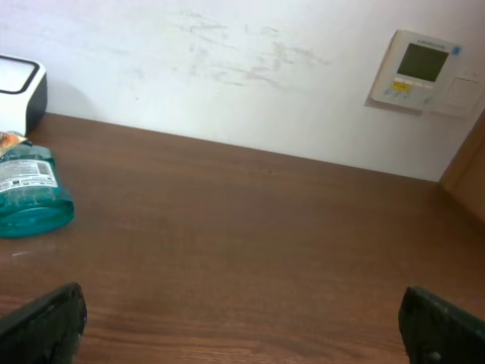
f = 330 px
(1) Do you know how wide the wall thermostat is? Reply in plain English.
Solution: 0.131 m
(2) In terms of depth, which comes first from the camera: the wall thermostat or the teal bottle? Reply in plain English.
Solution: The nearer one is the teal bottle.
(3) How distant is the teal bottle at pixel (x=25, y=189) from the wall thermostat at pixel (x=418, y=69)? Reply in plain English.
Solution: Just about 0.648 m.
